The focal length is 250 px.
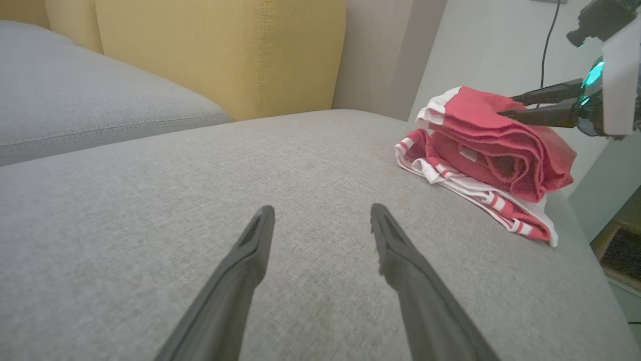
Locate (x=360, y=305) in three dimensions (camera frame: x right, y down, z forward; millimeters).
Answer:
(20, 63, 118)

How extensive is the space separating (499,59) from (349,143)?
66.8 centimetres

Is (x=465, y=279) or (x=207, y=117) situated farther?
(x=207, y=117)

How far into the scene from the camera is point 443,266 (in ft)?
0.493

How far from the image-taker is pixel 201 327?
5.5 centimetres

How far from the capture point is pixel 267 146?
26.2 centimetres

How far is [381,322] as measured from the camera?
0.112 metres

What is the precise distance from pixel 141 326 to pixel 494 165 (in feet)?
0.922

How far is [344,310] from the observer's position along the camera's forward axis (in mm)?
114

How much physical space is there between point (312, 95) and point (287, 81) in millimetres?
95

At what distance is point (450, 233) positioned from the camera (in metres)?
0.181

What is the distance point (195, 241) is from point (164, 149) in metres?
0.134

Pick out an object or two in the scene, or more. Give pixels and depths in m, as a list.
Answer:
- garment (481,146): 0.226 m
- yellow back cushion (226,49): 0.544 m

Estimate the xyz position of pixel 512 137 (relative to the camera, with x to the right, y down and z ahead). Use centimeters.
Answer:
(16.9, -3.3, 21.0)

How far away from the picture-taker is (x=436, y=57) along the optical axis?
0.762 metres

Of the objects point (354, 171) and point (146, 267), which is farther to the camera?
point (354, 171)

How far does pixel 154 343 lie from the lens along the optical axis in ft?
0.292

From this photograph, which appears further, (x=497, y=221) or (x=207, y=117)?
(x=207, y=117)
